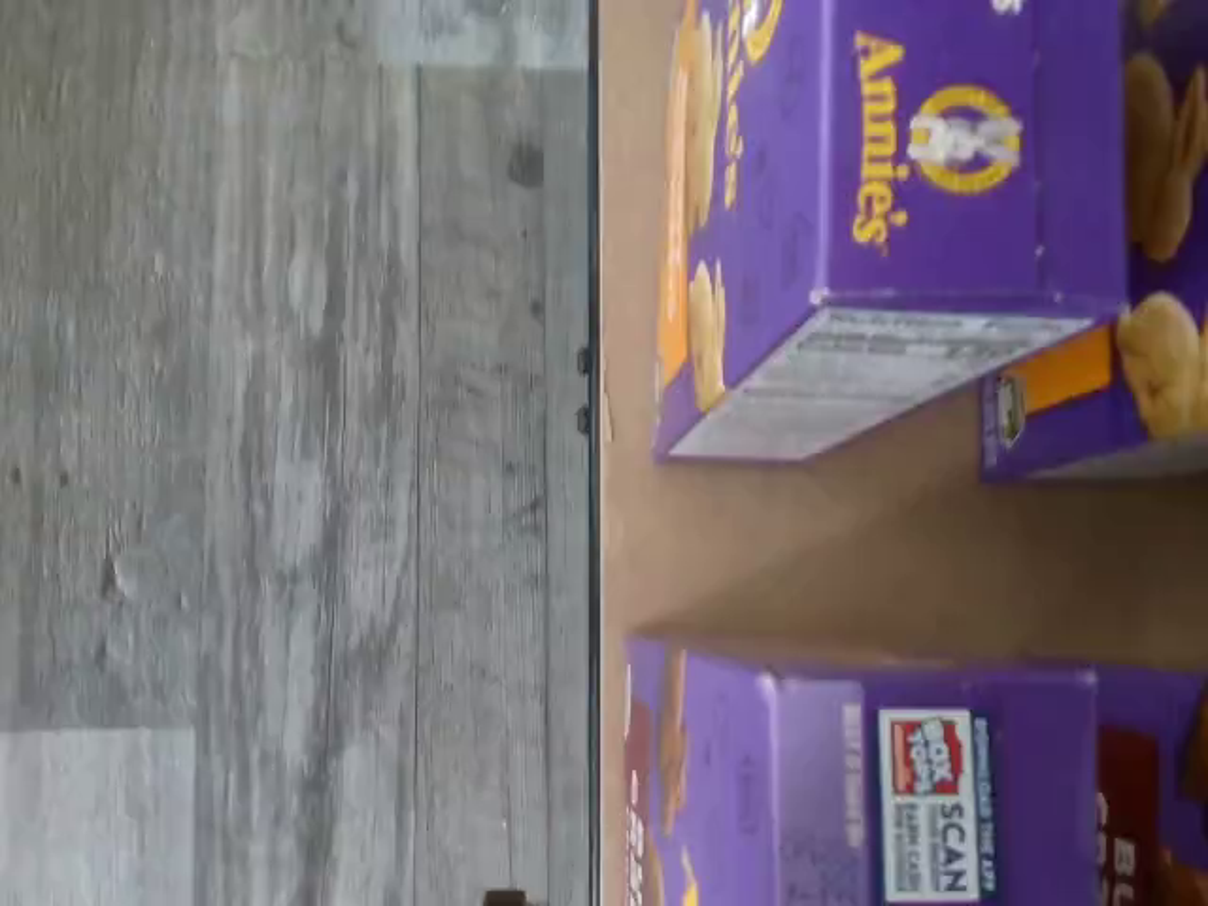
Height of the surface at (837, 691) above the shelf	20.2 centimetres
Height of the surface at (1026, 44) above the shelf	20.1 centimetres
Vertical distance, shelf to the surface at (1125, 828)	6.7 centimetres
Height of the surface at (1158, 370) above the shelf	10.1 centimetres
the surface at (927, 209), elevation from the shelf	20.0 centimetres
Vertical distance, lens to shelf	35.7 centimetres
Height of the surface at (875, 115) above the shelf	20.0 centimetres
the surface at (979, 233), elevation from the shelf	20.0 centimetres
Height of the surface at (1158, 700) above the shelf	8.1 centimetres
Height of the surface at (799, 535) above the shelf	0.0 centimetres
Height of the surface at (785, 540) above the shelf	0.0 centimetres
